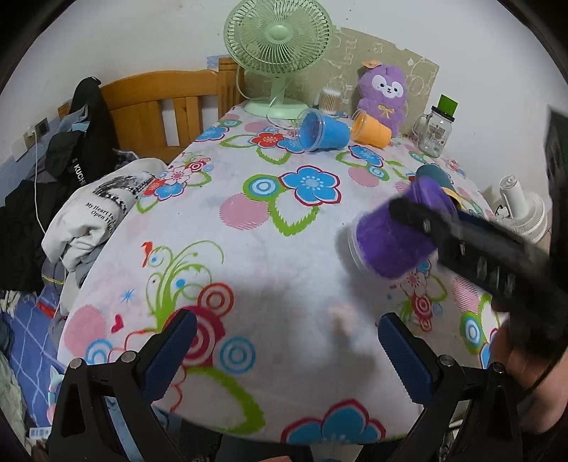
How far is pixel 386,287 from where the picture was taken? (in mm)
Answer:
198 mm
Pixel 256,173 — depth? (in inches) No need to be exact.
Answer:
11 in
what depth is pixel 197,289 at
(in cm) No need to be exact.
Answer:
17 cm
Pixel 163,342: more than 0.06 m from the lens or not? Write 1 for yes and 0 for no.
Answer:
1
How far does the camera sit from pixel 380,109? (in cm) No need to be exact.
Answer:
44 cm
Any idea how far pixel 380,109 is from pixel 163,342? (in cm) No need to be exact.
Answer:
62 cm
